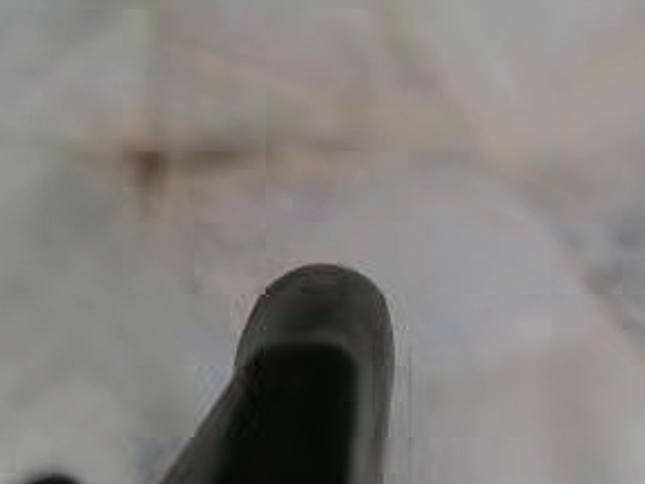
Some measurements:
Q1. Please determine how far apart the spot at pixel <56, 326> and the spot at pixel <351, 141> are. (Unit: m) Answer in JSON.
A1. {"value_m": 0.266}

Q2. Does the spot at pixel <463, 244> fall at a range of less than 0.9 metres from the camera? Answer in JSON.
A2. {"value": true}

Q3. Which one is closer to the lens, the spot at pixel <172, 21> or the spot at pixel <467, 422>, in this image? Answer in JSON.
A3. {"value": "spot at pixel <467, 422>"}

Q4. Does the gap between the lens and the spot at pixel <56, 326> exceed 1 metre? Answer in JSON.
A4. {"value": false}

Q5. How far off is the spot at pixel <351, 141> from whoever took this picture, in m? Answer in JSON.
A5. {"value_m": 0.699}

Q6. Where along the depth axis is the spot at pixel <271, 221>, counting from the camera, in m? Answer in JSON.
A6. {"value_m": 0.697}

